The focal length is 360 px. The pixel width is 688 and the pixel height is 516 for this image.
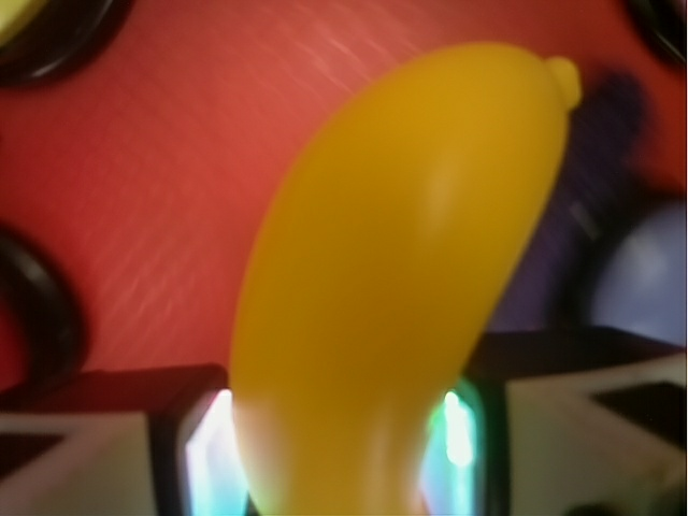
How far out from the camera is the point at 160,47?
0.100 meters

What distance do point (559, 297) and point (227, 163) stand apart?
0.426ft

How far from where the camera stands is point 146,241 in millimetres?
119

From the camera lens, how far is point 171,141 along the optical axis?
0.109 m

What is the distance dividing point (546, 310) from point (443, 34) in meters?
0.105

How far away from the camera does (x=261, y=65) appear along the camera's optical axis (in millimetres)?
105

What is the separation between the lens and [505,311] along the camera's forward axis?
132 mm

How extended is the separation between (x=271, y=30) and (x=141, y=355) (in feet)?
0.398

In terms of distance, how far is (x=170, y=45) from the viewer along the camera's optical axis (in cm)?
10.0

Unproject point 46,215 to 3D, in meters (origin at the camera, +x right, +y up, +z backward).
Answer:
(-0.095, 0.016, -0.114)

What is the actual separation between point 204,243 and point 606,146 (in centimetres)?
14.4

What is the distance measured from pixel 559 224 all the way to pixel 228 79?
0.122 meters

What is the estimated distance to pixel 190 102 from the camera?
10.6cm

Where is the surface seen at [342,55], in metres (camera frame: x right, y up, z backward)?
(0.005, 0.063, -0.104)

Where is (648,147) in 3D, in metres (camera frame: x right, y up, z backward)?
(0.118, 0.042, -0.118)

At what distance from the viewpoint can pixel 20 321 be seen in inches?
4.51

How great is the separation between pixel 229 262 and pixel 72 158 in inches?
2.39

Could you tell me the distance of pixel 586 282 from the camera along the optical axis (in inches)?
4.85

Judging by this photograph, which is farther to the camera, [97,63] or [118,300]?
[118,300]
